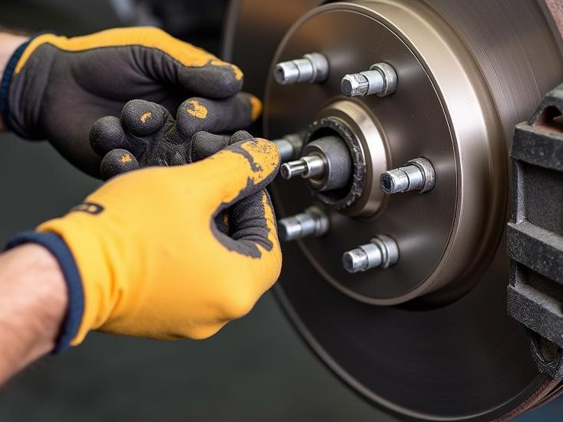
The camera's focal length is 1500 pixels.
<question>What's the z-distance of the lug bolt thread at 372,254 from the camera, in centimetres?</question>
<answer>88.0 centimetres.</answer>
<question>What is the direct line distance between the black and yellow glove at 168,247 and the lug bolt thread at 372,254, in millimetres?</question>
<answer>147 millimetres.</answer>
